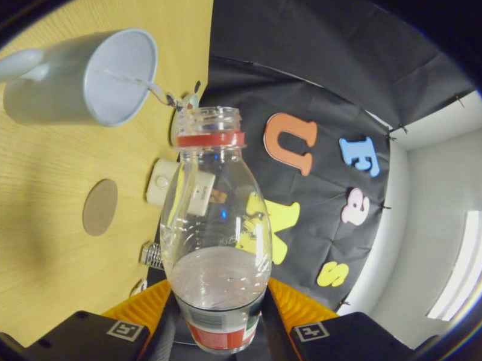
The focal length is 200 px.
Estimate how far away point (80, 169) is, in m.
0.21
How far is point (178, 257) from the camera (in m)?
0.09
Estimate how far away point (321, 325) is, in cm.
6.4
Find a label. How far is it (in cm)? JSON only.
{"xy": [223, 328], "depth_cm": 10.0}
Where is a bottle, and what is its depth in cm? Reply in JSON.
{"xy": [215, 226], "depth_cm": 8.9}
